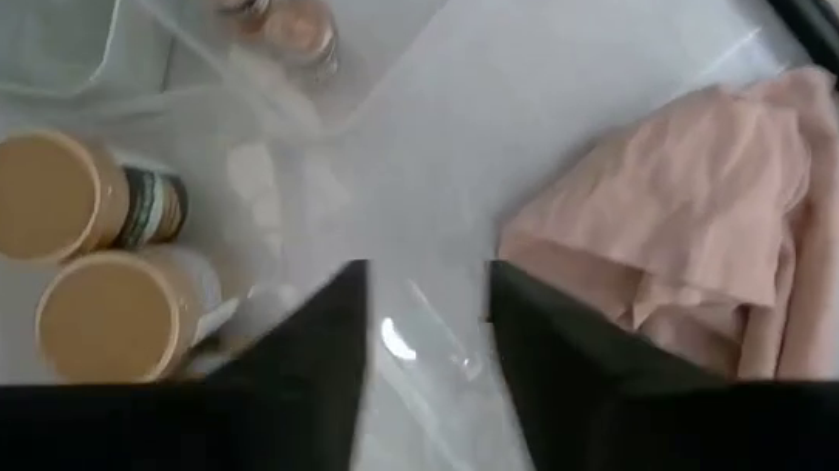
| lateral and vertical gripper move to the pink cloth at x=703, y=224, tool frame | right by 157 millimeters and down by 53 millimeters |
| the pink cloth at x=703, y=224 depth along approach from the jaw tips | 148 millimeters |
